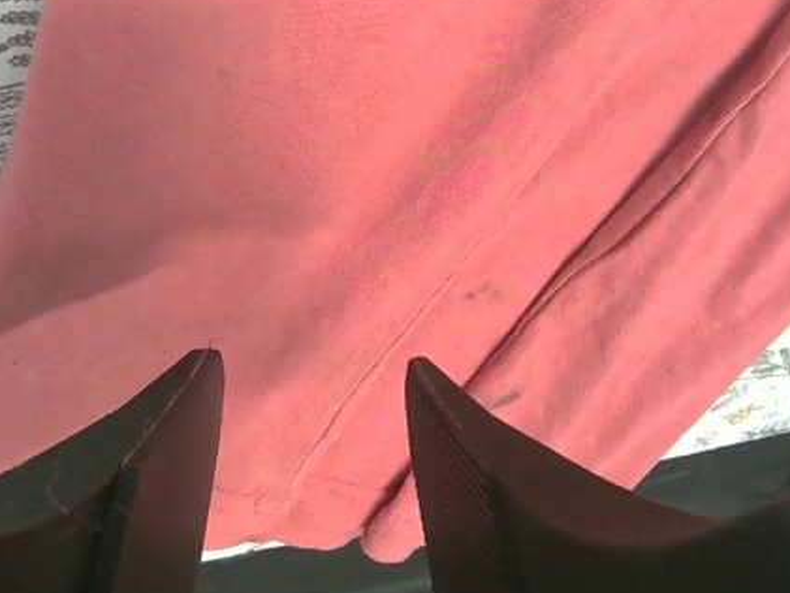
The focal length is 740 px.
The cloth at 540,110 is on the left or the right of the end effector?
right

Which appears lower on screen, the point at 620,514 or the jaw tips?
the point at 620,514

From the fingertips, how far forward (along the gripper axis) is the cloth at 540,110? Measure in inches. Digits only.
2.3

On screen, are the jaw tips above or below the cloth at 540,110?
below

